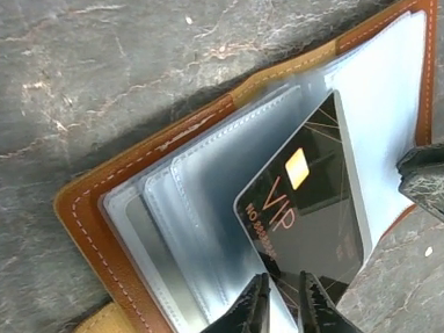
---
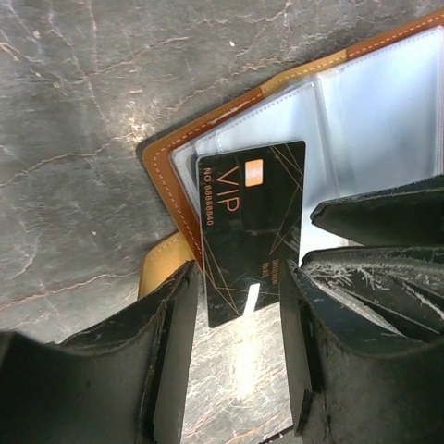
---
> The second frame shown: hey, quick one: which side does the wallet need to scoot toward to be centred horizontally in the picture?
Left.
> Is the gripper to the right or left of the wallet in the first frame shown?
Right.
